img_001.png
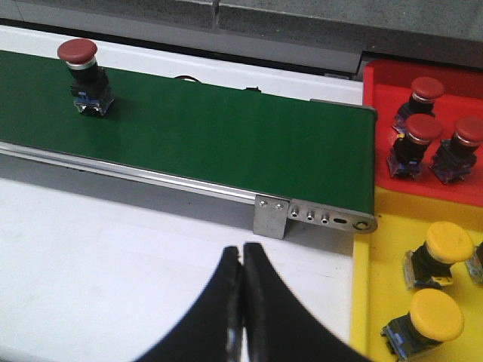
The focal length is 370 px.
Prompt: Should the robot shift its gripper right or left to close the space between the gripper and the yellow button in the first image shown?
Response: right

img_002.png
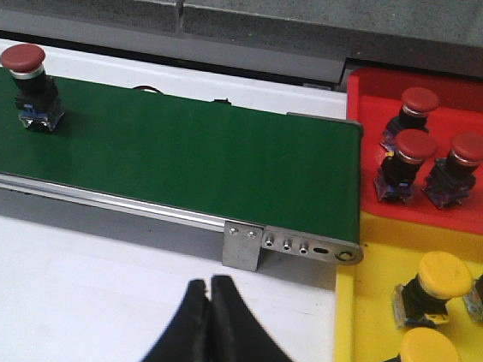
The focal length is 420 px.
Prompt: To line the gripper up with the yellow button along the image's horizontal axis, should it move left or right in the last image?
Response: right

